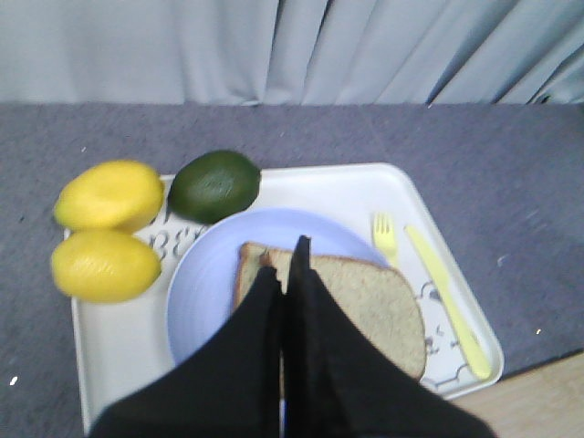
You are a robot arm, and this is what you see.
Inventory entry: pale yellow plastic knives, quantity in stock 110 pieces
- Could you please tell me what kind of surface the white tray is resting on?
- A dark grey speckled surface
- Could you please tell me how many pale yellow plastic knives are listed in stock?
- The inventory lists 110 pieces in stock.
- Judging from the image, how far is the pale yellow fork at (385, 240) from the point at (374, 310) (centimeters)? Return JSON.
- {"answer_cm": 12.8}
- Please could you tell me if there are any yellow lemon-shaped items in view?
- Yes, there are two yellow lemon-shaped items at the left.
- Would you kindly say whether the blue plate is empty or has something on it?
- It has bread on it
